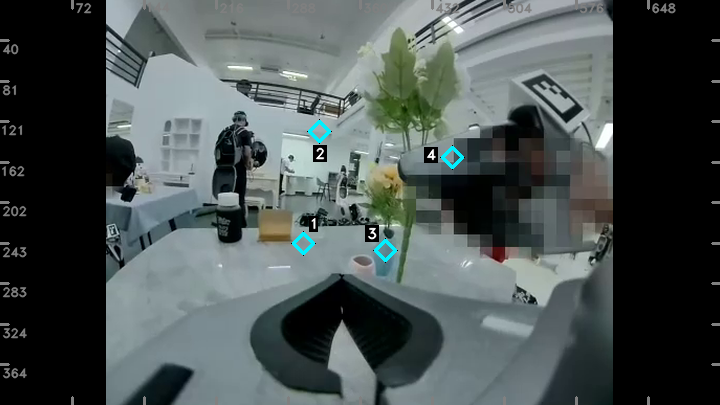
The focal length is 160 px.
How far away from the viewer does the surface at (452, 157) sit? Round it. 5 in
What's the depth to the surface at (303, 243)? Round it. 21 in
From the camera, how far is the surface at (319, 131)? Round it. 189 in
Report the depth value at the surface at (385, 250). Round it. 15 in
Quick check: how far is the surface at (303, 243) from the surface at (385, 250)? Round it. 12 in
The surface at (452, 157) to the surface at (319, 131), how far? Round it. 212 in
